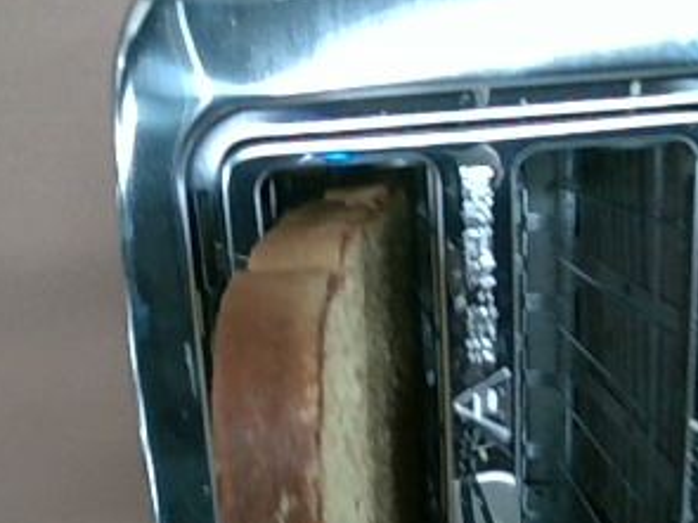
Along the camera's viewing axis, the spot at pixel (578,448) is 33.0cm out.
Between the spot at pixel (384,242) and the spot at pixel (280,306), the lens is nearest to the spot at pixel (280,306).
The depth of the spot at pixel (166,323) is 19.5cm.
